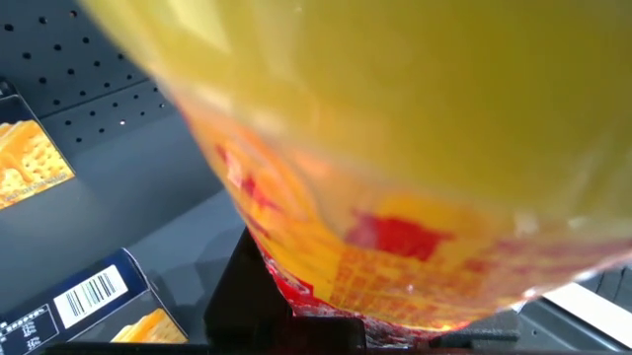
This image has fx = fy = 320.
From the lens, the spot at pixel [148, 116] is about 40.1 cm away.
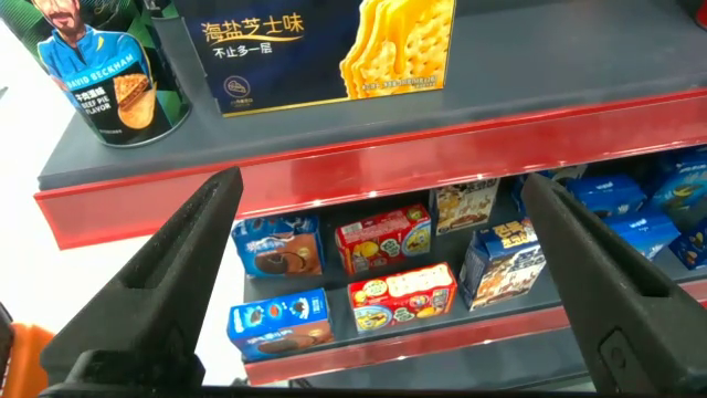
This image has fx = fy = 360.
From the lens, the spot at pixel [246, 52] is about 21.9 cm away.
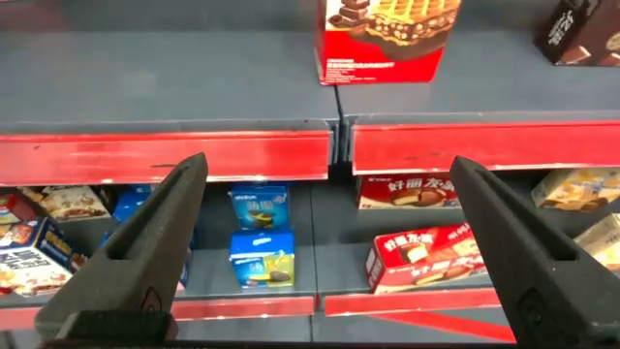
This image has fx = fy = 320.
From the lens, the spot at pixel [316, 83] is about 27.9 cm away.
